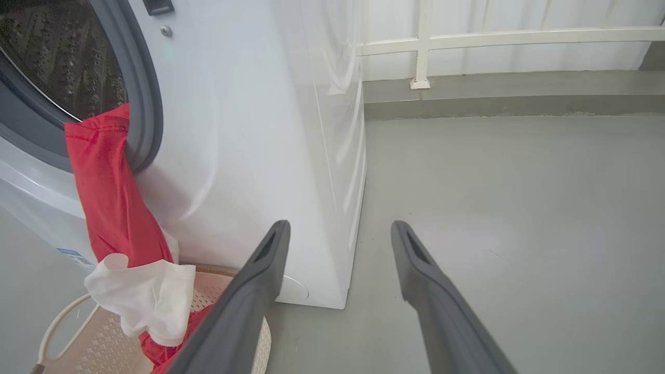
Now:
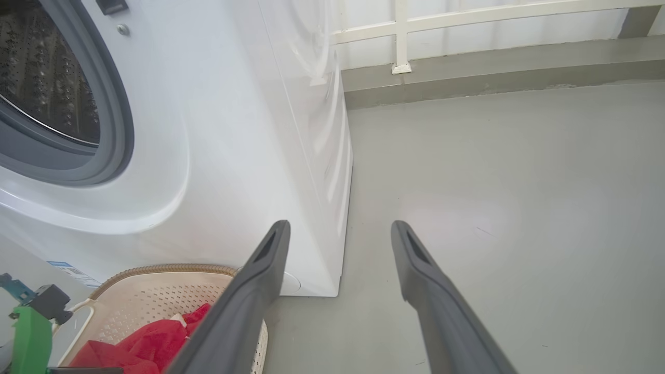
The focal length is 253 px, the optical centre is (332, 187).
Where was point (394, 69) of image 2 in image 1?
[412, 85]
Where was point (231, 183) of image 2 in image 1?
[253, 187]
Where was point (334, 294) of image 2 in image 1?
[342, 306]
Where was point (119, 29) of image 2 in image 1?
[162, 30]
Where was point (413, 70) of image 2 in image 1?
[432, 87]
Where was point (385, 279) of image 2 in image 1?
[393, 295]
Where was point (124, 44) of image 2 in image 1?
[165, 44]
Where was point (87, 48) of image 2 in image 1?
[128, 44]
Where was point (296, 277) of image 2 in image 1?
[304, 285]
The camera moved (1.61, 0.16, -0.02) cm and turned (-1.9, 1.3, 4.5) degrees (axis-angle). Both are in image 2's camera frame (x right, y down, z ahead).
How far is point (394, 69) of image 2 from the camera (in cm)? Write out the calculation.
In image 1: (412, 85)
Lens distortion: small
With the camera's turn undone = (412, 85) rotated by (1.9, -1.3, -4.5) degrees = (398, 70)
Shift in x = 398 - 394 = 4 px, too small to triangulate
Estimated depth: about 91.8 cm
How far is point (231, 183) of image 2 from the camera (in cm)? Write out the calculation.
In image 1: (253, 187)
Lens distortion: small
With the camera's turn undone = (253, 187) rotated by (1.9, -1.3, -4.5) degrees = (247, 185)
Shift in x = 247 - 231 = 16 px
Pixels from centre = 247 - 332 = -85 px
Depth = (focal length * move right - pixels from centre * move ahead) / shift = (253 * 1.61 - (-85) * (-0.02)) / 16 = (407.33 - 1.7) / 16 = 405.63 / 16 = 25.4 cm
